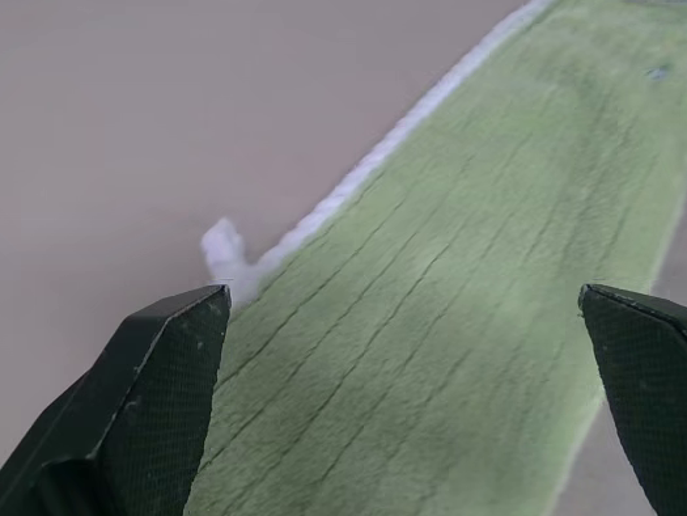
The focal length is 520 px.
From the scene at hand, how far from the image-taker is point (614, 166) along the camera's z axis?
0.673 ft

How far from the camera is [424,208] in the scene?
0.192 metres

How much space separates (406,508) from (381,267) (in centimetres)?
7.5

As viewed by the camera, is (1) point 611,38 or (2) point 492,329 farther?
(1) point 611,38

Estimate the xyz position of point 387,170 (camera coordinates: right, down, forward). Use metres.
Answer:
(0.018, -0.034, 0.205)

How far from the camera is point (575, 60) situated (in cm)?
24.3

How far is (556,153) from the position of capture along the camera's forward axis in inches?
8.27

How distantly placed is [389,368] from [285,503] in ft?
0.154

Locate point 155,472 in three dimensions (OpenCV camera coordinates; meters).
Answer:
(-0.025, 0.028, 0.067)

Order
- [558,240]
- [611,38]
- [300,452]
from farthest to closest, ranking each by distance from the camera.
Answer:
[611,38] → [558,240] → [300,452]

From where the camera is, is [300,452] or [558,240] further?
[558,240]

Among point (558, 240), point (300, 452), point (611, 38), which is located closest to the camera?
point (300, 452)

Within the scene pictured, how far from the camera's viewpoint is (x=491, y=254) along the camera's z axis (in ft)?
0.593

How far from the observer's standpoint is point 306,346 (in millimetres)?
153

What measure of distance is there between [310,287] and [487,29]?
0.193 metres

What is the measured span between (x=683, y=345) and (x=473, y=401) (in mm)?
83

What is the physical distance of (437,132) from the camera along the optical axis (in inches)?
8.65

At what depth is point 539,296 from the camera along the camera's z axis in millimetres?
171

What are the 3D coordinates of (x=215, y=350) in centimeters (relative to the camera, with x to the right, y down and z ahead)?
(-2.4, 1.7, 9.7)

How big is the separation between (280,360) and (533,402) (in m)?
0.074

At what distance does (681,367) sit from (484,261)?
110mm

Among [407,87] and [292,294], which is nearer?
[292,294]

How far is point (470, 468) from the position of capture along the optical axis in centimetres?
13.5
